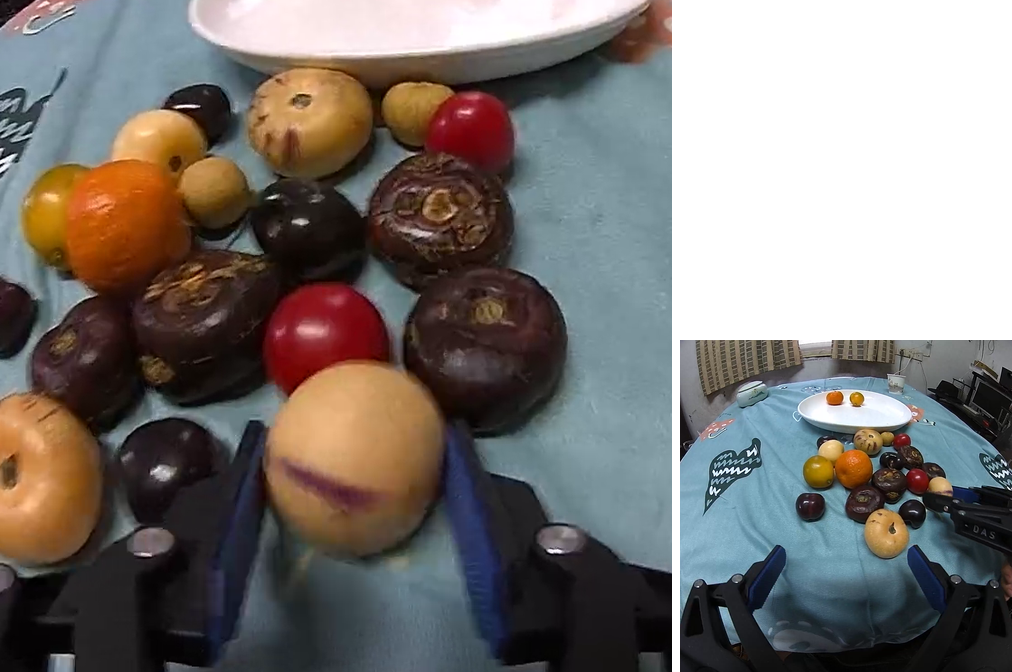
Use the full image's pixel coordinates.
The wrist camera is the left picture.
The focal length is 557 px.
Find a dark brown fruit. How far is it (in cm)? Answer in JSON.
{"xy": [486, 344], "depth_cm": 12.4}
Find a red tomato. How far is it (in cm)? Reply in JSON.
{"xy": [327, 336], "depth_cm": 12.8}
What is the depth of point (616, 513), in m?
0.109
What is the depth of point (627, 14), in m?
0.186
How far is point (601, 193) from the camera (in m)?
0.169
